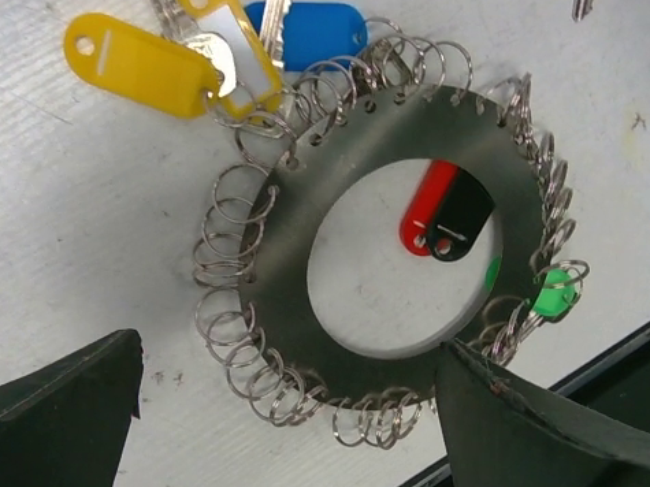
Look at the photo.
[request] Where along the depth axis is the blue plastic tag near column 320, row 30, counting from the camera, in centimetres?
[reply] Approximately 18.5 cm.
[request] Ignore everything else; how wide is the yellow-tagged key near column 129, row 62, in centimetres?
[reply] Maybe 2.1 cm.
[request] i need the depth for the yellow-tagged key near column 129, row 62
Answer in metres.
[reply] Close to 0.169 m.
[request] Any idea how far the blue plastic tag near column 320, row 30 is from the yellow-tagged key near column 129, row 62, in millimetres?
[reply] I get 66 mm.
